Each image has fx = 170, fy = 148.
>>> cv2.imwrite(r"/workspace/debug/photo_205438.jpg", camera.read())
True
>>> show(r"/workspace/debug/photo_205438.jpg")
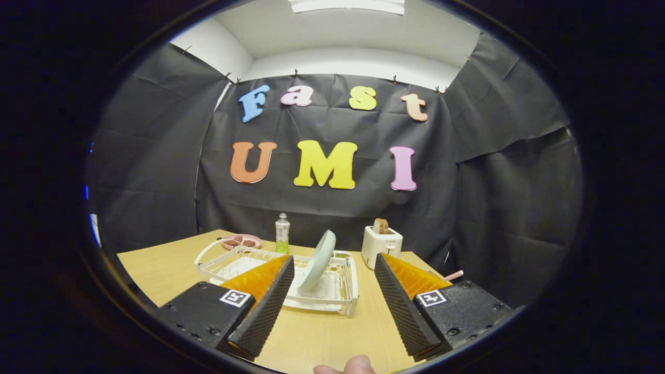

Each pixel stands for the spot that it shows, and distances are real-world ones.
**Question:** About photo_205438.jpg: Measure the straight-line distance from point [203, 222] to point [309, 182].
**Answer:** 815 mm

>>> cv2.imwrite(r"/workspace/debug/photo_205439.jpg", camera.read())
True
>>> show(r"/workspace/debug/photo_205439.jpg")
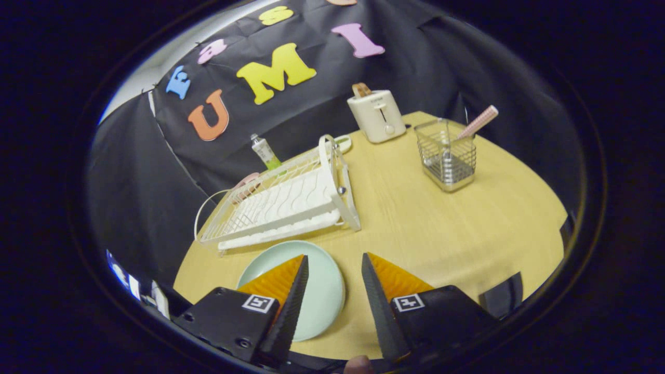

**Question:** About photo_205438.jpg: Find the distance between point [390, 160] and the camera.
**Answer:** 928 mm

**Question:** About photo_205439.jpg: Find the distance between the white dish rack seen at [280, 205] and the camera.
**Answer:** 415 mm

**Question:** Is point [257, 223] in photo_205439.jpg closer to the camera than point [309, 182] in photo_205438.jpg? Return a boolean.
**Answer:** True

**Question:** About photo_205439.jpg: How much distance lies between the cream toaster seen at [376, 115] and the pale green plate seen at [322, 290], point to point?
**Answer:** 472 mm

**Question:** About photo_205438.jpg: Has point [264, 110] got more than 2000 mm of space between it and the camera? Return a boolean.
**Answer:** False

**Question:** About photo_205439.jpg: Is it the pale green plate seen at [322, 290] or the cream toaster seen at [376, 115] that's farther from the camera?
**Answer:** The cream toaster

